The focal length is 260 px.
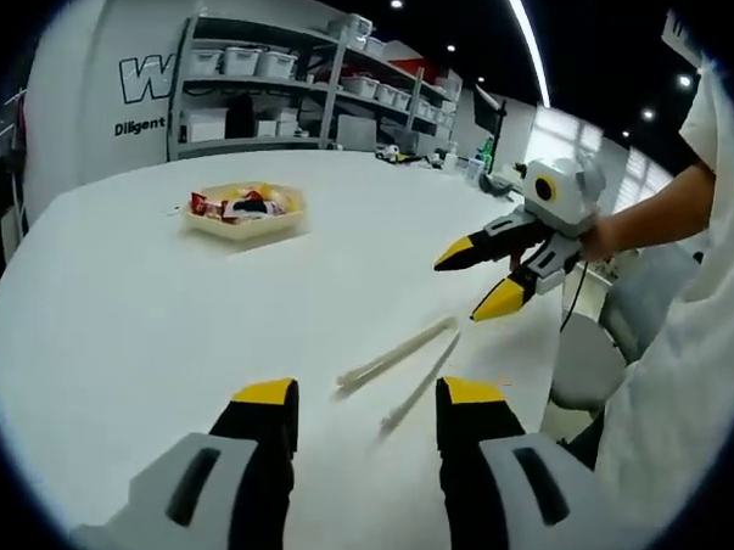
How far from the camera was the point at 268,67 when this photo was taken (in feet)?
4.912

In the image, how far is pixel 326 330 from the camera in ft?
0.744

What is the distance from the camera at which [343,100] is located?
268.0 cm

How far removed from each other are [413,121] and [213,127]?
285.0cm

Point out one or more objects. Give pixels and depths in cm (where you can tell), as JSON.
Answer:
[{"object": "container", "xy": [244, 212], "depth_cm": 34.4}, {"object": "white desk", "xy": [118, 330]}]

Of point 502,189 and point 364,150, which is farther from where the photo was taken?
point 364,150

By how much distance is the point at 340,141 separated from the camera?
2.427 m

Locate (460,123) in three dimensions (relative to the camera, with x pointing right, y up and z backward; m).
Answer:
(1.802, 2.893, -4.075)

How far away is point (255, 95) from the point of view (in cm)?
204.9

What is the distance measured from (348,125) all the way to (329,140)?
28.7cm

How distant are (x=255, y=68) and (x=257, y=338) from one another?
237.4cm

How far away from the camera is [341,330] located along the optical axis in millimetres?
230

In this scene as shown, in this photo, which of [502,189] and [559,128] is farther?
[559,128]

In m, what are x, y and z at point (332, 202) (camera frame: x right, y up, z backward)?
(-0.072, 0.152, -0.523)

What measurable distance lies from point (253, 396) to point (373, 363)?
0.128 metres

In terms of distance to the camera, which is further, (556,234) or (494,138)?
(494,138)

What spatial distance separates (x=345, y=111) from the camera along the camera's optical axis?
9.297ft

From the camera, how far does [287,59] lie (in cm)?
157.0
